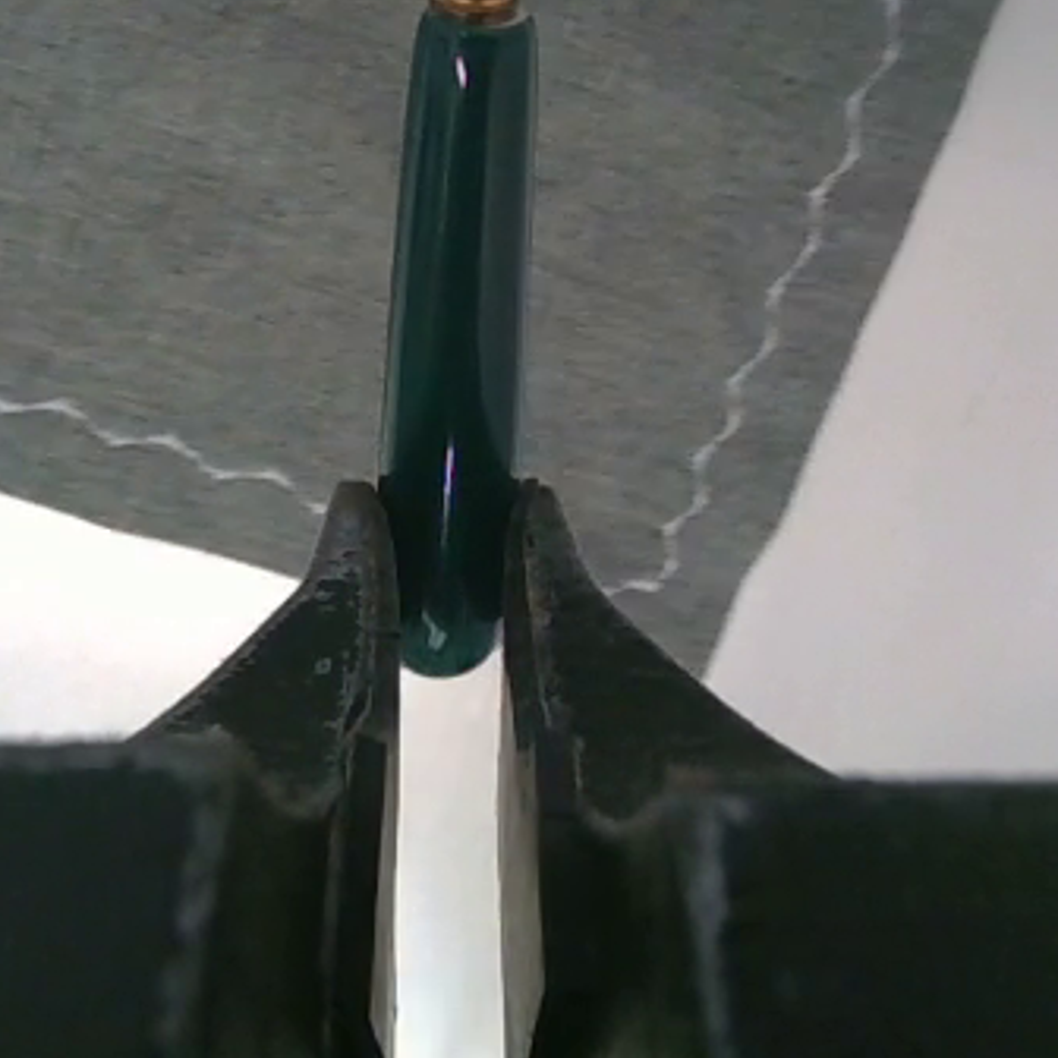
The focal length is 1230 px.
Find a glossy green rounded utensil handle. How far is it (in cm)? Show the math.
Location: (467, 162)
Edge pixels: (392, 340), (520, 348)
Span in pixels = sqrt((520 - 392)^2 + (348 - 340)^2) = 128 px
Physical span: about 1.3 cm
Distance from the camera = focal length * physical span / span in pixels = 1230 * 1.3 / 128 = 12.5 cm
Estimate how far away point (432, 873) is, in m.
0.304
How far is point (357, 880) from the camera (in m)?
0.068
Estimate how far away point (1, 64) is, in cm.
23.5
